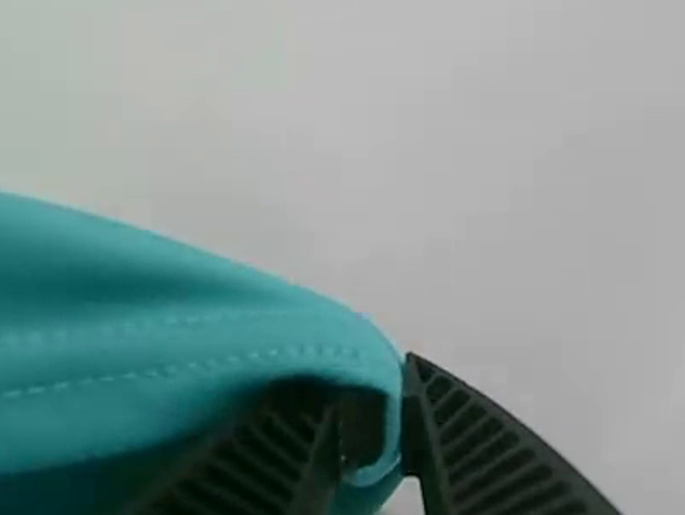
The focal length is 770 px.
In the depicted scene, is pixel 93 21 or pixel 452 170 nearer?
pixel 93 21

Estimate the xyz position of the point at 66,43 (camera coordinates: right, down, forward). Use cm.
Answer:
(-18.2, -14.2, 53.8)

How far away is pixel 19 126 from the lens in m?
0.56

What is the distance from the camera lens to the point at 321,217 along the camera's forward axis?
23.73 inches

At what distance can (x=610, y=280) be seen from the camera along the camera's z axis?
0.63 m

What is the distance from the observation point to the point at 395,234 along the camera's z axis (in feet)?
2.00

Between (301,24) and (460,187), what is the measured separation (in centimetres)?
17.1

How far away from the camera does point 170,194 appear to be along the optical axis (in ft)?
1.93

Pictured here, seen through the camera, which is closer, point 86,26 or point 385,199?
point 86,26

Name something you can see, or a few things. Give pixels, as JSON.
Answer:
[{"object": "teal shirt", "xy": [133, 351]}]

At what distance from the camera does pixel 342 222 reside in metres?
0.60

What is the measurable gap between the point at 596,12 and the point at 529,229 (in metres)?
0.17

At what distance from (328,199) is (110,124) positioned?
0.16 metres

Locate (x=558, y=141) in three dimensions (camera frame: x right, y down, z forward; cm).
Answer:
(16.9, -9.1, 58.9)

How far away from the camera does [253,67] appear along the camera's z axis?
1.818 feet

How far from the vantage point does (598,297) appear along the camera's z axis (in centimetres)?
63.3

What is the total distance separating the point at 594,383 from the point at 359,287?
224 mm
